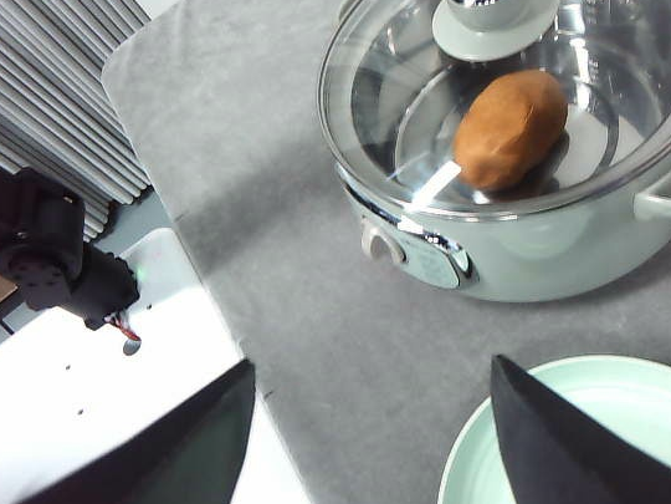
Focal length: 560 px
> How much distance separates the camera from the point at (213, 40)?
69 centimetres.
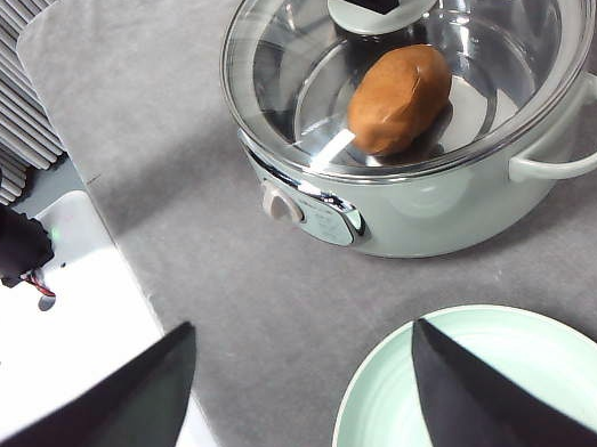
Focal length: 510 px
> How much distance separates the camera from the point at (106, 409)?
8 centimetres.
